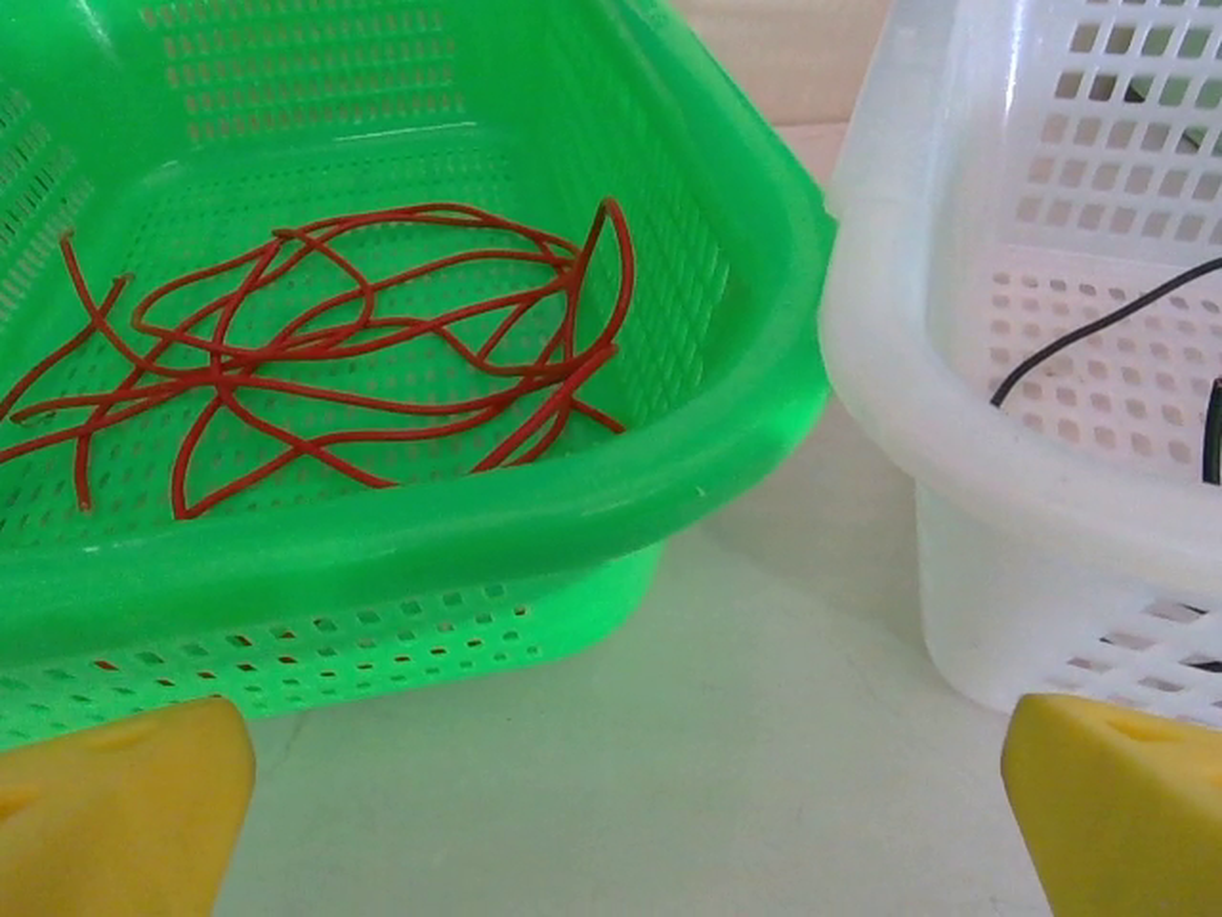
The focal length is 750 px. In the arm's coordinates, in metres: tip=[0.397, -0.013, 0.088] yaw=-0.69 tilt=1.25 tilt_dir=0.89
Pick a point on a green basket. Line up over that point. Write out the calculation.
Green basket: pixel (382, 554)
Going straight down, the gripper lands at: (636, 906)
Offset right in the image ≈ -0.028 m
Offset up in the image ≈ 0.013 m
Image right, in the arm's axes = (cos(yaw), sin(yaw)) = (cos(-0.69), sin(-0.69)) = (0.771, -0.637)
Image up, in the arm's axes = (-sin(yaw), cos(yaw)) = (0.637, 0.771)
Move = offset right · image right + offset up · image up = -0.028 · (0.771, -0.637) + 0.013 · (0.637, 0.771) = (-0.013, 0.028) m
New position = tip + move = (0.397, -0.013) + (-0.013, 0.028) = (0.384, 0.015) m
Length of the move = √((-0.013)² + 0.028²) = 0.031 m
Already lined up (within 0.02 m)? 0.031 ≥ 0.02, so no
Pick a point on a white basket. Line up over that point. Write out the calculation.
White basket: pixel (917, 383)
Going straight down, the gripper lands at: (636, 906)
Offset right in the image ≈ 0.034 m
Offset up in the image ≈ 0.024 m
Image right, in the arm's axes = (cos(yaw), sin(yaw)) = (cos(-0.69), sin(-0.69)) = (0.771, -0.637)
Image up, in the arm's axes = (-sin(yaw), cos(yaw)) = (0.637, 0.771)
Move = offset right · image right + offset up · image up = 0.034 · (0.771, -0.637) + 0.024 · (0.637, 0.771) = (0.042, -0.003) m
New position = tip + move = (0.397, -0.013) + (0.042, -0.003) = (0.439, -0.016) m
Length of the move = √(0.042² + (-0.003)²) = 0.042 m
Already lined up (within 0.02 m)? 0.042 ≥ 0.02, so no
